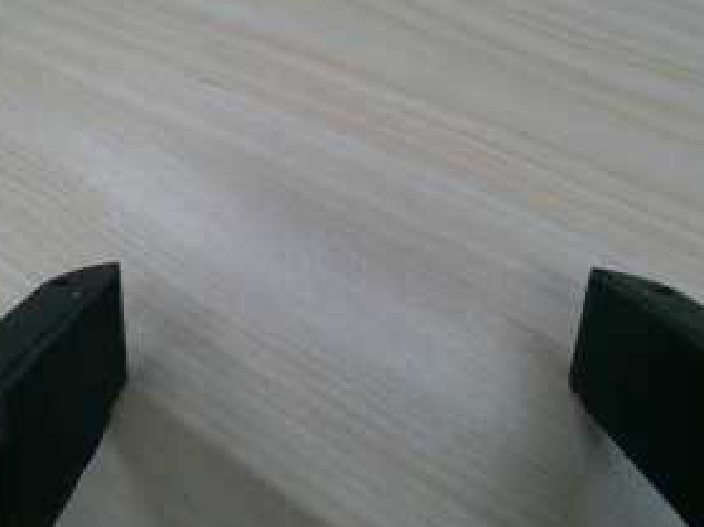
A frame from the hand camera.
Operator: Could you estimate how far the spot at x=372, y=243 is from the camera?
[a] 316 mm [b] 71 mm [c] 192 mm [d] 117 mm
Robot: d
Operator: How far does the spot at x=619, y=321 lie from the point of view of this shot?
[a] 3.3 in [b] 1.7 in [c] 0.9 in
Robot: a
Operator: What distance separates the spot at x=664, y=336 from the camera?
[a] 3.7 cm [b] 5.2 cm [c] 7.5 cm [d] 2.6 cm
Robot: c
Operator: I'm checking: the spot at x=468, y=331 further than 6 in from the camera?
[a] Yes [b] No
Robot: b
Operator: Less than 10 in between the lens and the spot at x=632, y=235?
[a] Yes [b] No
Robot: a
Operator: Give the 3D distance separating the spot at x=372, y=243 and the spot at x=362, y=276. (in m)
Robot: 0.008 m
